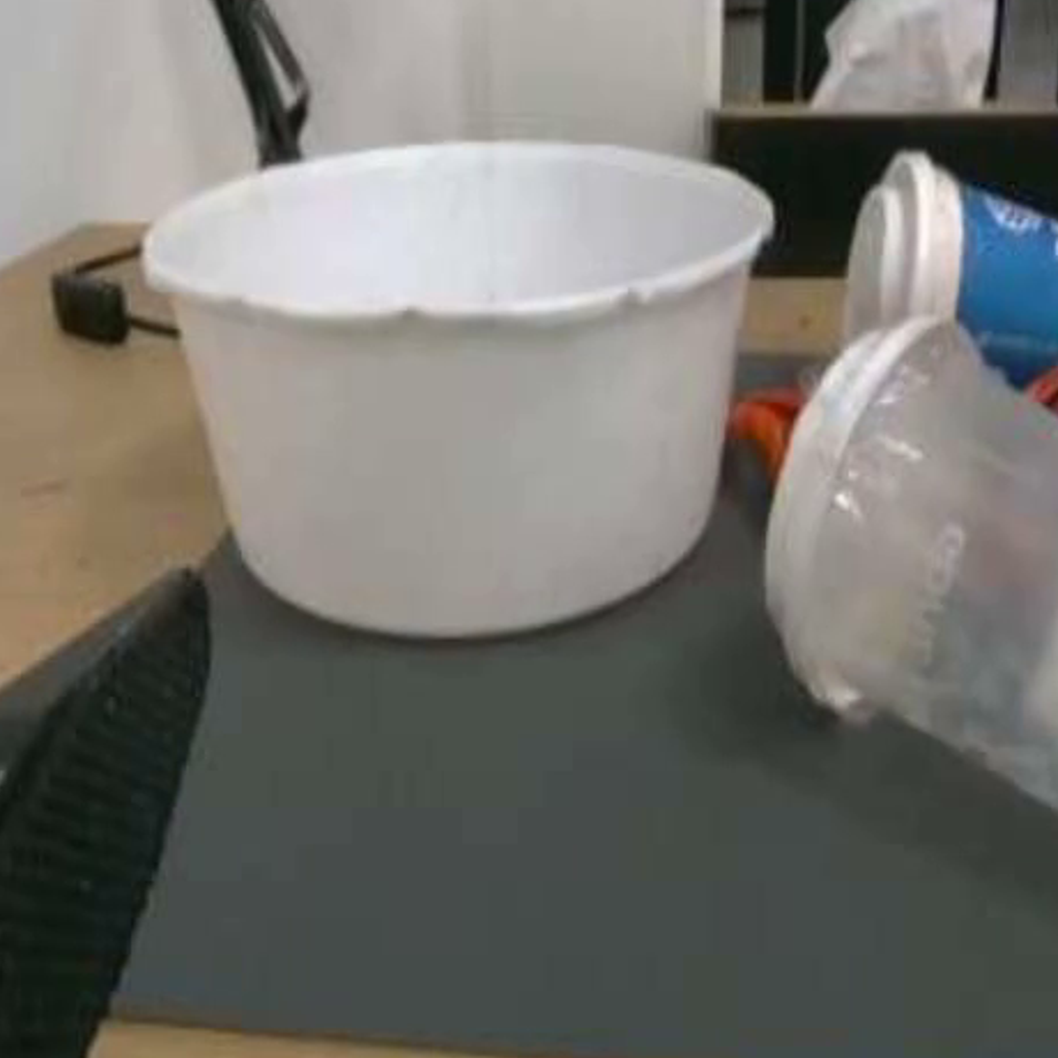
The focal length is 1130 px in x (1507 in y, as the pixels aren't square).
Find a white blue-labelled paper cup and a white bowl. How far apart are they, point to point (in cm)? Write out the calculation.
White blue-labelled paper cup: pixel (1006, 286), depth ~ 46.8 cm
White bowl: pixel (461, 366), depth ~ 32.3 cm
Offset across the image ~ 21.6 cm
Depth offset = 46.8 - 32.3 = 14.5 cm
Total distance = sqrt(offset across the image**2 + depth offset**2) = sqrt(21.6**2 + 14.5**2) = 26.0 cm
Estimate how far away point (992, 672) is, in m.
0.266
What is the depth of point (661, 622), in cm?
37.4
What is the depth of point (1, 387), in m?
0.589
